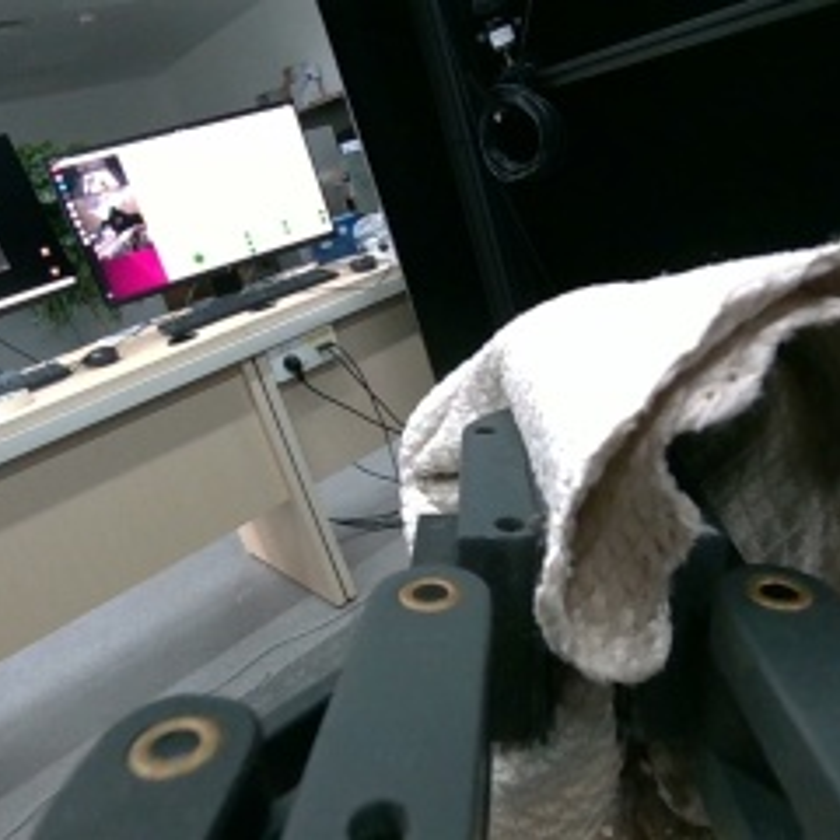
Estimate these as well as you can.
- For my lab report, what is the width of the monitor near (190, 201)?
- 0.34 m
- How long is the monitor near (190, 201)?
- 0.58 m
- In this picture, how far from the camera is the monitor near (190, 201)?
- 1.87 m
